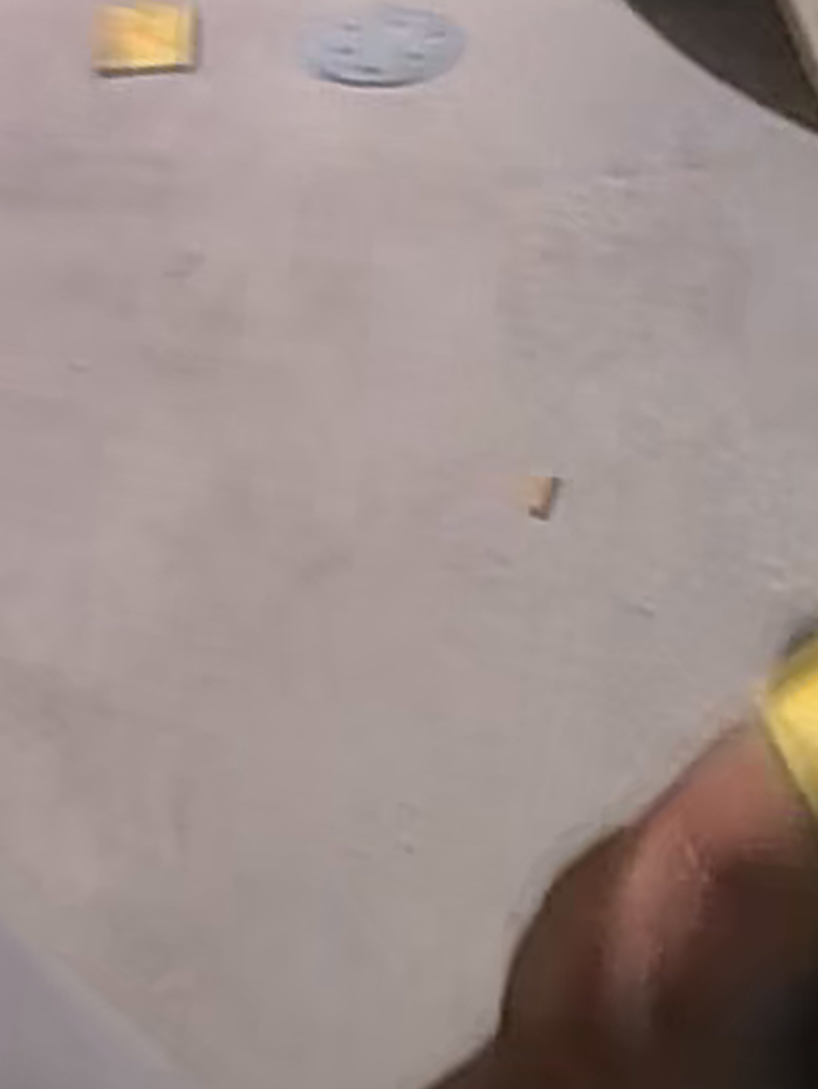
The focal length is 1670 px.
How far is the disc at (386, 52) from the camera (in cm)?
129.0
